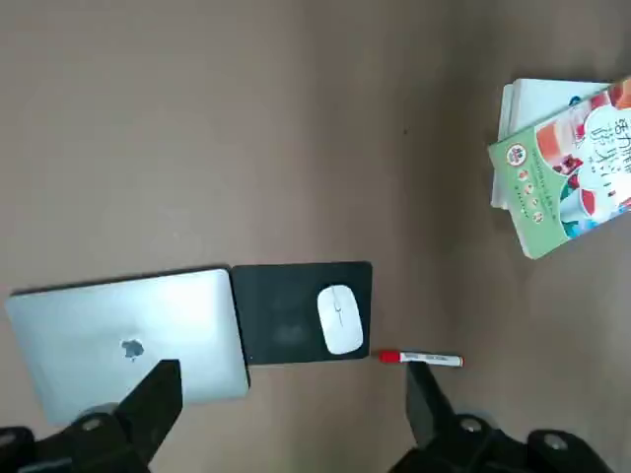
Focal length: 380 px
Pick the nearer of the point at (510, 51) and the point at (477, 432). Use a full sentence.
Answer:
Looking at the point at (510, 51) and the point at (477, 432), what sits nearer the lens is the point at (477, 432).
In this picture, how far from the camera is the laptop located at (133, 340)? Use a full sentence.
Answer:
The laptop located at (133, 340) is at a depth of 550 mm.
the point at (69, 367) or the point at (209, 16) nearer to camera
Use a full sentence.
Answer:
In the comparison between the point at (69, 367) and the point at (209, 16), the closer to the camera is the point at (209, 16).
